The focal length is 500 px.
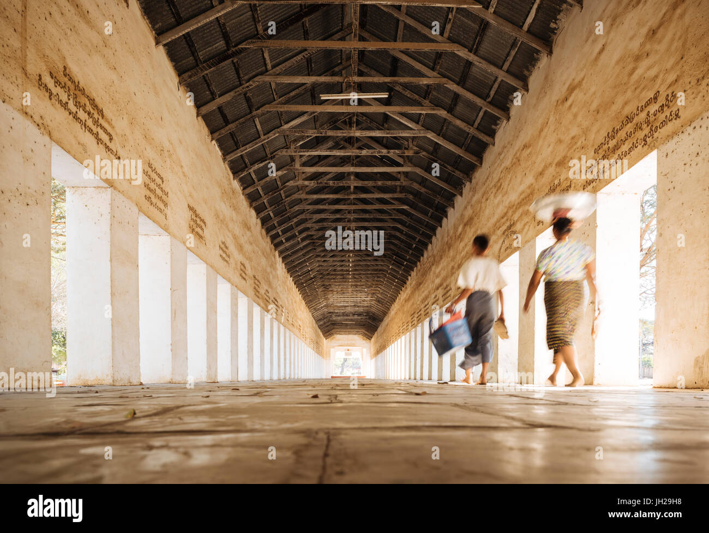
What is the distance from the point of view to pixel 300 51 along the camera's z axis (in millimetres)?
10141

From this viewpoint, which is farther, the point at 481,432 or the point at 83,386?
the point at 83,386

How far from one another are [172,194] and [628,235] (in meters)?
7.05

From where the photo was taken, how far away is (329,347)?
6275 cm

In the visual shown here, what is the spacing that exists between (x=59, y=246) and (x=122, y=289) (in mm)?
15088

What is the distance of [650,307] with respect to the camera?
2364 cm

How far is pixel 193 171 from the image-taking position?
31.4ft

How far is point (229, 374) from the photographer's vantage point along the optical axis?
1313cm

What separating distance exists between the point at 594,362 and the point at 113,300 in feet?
20.9

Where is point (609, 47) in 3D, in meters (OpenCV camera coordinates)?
(3.26, -2.80, 6.36)

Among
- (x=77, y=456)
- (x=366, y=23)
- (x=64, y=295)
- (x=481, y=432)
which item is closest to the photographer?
(x=77, y=456)

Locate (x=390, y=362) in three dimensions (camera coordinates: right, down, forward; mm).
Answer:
(2688, 7244, 37438)

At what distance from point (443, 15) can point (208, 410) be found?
8.56m

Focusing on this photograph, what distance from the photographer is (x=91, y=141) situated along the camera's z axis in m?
5.62

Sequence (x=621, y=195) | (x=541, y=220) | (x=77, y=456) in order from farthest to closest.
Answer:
(x=541, y=220)
(x=621, y=195)
(x=77, y=456)

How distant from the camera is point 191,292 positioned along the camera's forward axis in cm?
1066

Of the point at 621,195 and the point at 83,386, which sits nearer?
the point at 83,386

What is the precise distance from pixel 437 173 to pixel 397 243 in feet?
25.7

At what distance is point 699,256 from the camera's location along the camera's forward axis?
455 centimetres

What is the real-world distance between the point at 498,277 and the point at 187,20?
622 cm

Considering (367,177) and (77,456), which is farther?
(367,177)

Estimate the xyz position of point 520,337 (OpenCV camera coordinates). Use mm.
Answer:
(3078, 1313, 9250)

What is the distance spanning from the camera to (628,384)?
657cm
